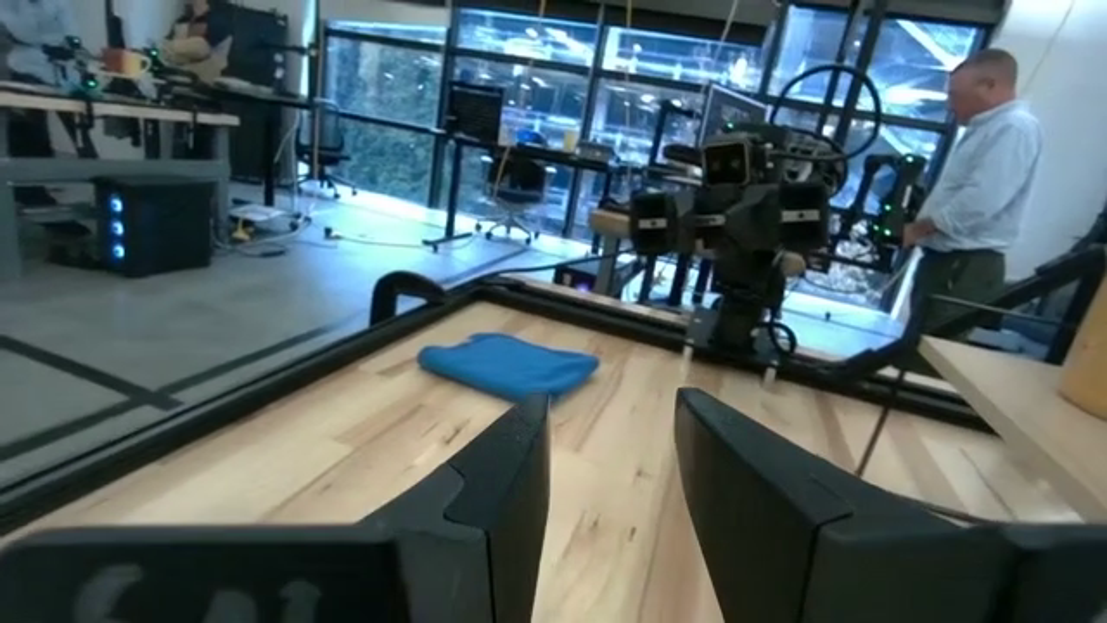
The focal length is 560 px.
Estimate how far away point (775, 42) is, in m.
3.708
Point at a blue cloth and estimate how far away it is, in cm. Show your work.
Pixel: (505, 366)
Edge pixels: (426, 347), (580, 385)
Size in pixels = √((580 - 426)² + (385 - 347)²) = 159 px
True size ≈ 16.4 cm
Depth = focal length · true size / size in pixels = 560 · 16.4 / 159 = 57.8 cm
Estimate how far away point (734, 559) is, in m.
0.079
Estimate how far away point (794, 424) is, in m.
0.603
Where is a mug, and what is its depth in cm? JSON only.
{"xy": [128, 63], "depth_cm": 279.2}
